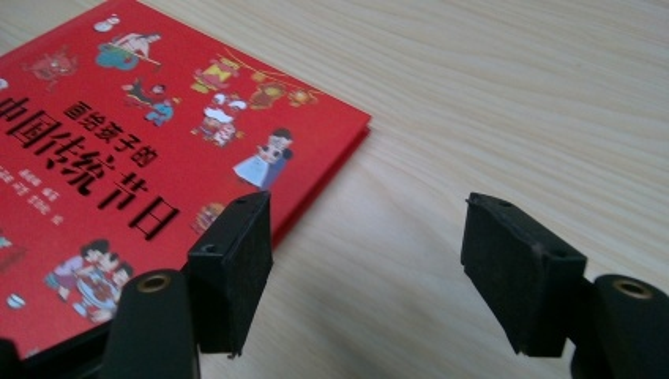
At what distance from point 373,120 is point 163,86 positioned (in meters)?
0.10

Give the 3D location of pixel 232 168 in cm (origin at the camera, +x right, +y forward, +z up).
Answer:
(-4.0, 13.8, 0.9)

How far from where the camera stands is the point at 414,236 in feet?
0.45

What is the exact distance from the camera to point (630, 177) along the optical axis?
6.04 inches

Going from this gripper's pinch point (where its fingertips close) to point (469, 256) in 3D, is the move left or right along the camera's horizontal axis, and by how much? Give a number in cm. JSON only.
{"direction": "right", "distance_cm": 2.9}

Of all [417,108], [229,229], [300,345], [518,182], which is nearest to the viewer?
[229,229]

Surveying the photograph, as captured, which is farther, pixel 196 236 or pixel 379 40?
pixel 379 40

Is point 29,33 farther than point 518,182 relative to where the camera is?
Yes

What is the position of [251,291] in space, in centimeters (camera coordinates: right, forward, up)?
(-1.7, 7.1, -2.1)

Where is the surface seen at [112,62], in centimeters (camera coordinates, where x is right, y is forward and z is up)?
(-11.1, 17.1, 6.4)

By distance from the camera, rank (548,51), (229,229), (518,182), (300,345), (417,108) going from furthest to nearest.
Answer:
(548,51) → (417,108) → (518,182) → (300,345) → (229,229)

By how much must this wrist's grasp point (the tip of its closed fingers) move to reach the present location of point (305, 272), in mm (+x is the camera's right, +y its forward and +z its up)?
(-19, 16, -22)

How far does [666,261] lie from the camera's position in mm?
133

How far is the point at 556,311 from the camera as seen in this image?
6.6cm

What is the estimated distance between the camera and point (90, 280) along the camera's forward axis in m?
0.11

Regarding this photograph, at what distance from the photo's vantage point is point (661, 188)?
0.494ft

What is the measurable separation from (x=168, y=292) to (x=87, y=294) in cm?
8.1

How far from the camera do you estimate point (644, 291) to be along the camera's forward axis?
61mm

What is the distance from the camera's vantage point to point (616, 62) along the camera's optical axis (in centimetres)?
19.5

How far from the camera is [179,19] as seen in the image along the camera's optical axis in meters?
0.21

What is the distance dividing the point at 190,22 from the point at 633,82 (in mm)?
257

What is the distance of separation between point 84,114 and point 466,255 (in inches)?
6.59

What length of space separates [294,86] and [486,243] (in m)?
0.12

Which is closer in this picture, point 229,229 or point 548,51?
point 229,229

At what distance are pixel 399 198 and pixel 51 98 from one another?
16.6 centimetres

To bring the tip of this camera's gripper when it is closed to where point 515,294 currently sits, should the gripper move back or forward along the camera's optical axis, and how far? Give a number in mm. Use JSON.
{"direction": "back", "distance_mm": 38}

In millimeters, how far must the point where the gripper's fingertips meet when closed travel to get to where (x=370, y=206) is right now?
32
